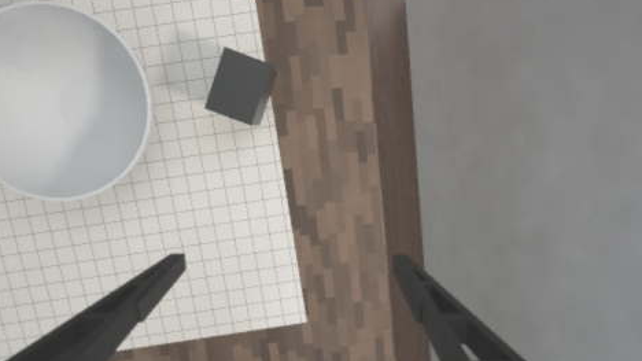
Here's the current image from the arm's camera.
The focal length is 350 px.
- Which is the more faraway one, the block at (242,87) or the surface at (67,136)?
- the surface at (67,136)
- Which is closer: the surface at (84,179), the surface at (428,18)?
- the surface at (84,179)
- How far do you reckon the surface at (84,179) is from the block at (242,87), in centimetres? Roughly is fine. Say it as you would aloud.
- eighteen centimetres
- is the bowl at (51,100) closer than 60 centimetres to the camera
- yes
